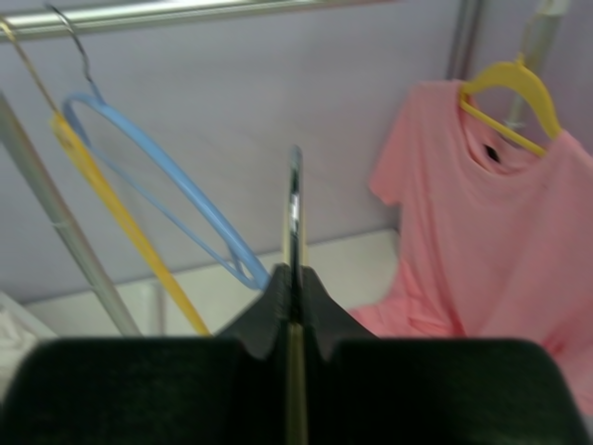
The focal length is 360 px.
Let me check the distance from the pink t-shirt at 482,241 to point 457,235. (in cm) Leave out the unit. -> 6
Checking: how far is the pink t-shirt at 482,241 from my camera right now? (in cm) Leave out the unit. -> 46
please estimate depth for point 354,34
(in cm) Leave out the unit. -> 52
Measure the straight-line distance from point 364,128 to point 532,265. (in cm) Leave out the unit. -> 36
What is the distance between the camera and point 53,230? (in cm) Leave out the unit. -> 64
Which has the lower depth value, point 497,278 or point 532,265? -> point 532,265
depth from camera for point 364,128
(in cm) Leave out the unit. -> 63
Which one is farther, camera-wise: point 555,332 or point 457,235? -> point 457,235
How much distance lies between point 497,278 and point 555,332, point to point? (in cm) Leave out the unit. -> 10
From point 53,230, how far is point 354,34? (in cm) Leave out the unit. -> 60
